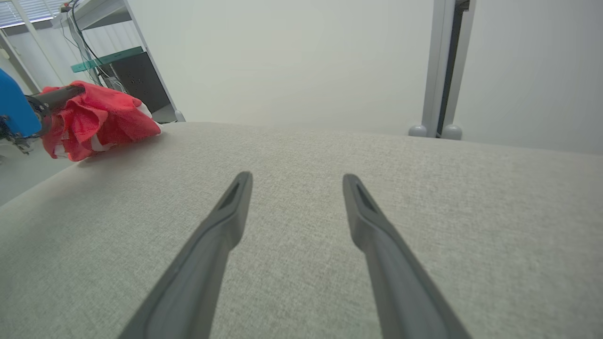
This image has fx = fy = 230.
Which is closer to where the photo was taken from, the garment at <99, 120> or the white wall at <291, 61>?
the garment
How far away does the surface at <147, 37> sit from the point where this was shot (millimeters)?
about 825 millimetres
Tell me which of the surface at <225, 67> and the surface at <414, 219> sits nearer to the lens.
the surface at <414, 219>
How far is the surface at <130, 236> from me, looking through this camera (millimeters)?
about 206 millimetres
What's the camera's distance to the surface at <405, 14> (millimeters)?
about 436 millimetres
